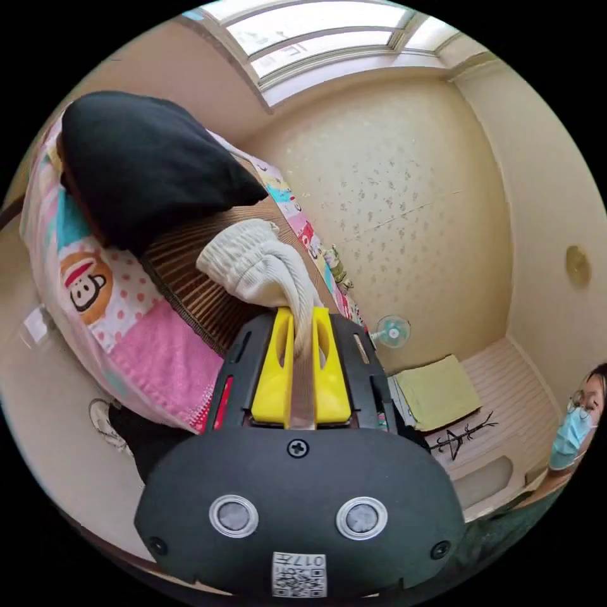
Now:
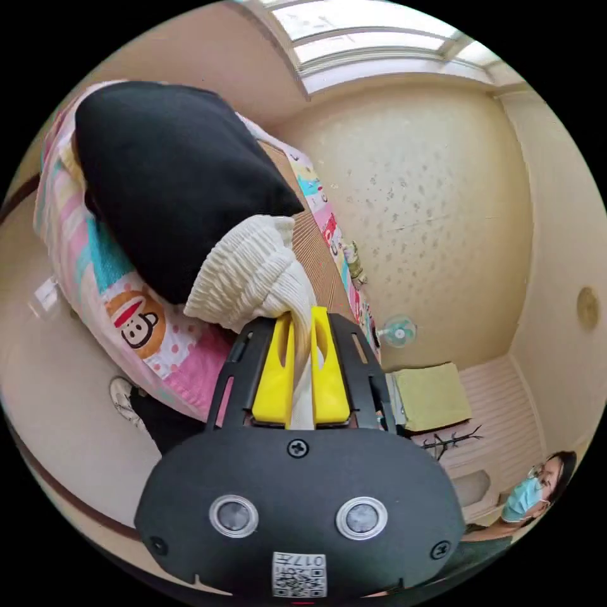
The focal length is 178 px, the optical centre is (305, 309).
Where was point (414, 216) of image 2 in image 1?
[388, 212]
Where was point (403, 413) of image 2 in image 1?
[410, 414]
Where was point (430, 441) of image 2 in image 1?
[443, 439]
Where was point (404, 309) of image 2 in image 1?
[394, 308]
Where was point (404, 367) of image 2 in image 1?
[405, 368]
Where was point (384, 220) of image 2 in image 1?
[359, 221]
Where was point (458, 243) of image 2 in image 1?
[436, 232]
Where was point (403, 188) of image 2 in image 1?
[373, 187]
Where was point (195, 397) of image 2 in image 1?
[142, 380]
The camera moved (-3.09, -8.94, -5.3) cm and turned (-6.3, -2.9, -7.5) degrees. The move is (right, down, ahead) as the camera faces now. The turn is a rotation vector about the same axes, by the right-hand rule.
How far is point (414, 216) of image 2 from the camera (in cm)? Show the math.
In image 1: (388, 212)
Lens distortion: too large to triangulate
Depth by eye ≈ 145.8 cm
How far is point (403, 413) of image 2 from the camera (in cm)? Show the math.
In image 1: (410, 414)
Lens distortion: too large to triangulate
Depth by eye ≈ 213.5 cm
